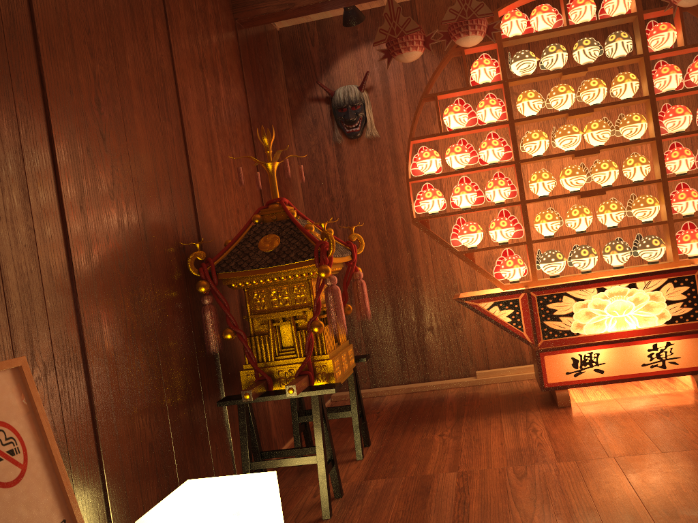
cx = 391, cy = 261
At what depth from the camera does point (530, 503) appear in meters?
2.02

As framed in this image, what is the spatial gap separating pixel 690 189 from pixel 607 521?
199cm

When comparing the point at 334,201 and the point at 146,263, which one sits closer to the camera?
the point at 146,263

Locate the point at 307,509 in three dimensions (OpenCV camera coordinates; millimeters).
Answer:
(-314, 928, 2251)

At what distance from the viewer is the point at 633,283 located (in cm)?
307

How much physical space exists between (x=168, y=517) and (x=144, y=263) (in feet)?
2.88

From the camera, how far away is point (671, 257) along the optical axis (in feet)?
10.4

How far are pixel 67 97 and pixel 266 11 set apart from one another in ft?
5.69

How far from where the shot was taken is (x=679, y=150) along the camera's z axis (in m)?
3.14

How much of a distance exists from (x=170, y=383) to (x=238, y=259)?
536mm

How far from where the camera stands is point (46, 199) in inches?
64.1

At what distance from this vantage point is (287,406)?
10.5ft

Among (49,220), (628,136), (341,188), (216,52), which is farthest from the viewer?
(341,188)

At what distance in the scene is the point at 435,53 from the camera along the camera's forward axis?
3.93 meters

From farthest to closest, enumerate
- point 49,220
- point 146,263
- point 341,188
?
point 341,188 > point 146,263 > point 49,220

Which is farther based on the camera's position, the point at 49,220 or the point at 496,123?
the point at 496,123

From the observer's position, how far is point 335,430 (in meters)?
3.28

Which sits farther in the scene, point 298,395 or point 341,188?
point 341,188

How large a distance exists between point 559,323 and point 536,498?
1233 millimetres

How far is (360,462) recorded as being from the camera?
8.82 ft

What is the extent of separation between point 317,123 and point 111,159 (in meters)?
2.23

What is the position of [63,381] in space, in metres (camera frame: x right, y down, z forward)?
(-0.87, 0.32, 1.59)

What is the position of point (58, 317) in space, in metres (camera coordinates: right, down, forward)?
(-0.89, 0.15, 1.61)
